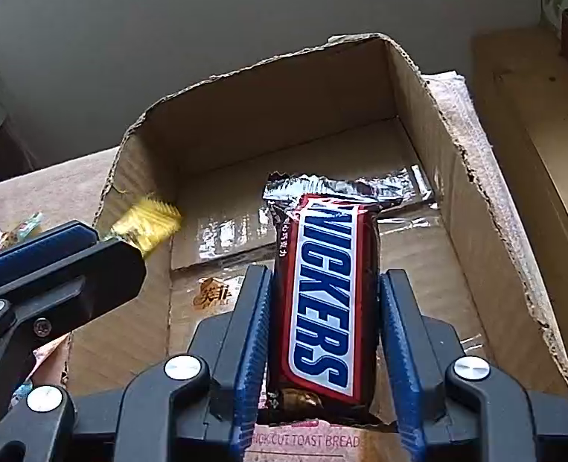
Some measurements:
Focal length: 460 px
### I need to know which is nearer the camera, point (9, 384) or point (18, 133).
point (9, 384)

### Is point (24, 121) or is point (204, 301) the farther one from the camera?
point (24, 121)

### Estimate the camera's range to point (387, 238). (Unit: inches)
9.1 inches

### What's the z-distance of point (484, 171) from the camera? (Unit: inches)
9.2 inches

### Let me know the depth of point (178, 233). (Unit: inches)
11.0 inches

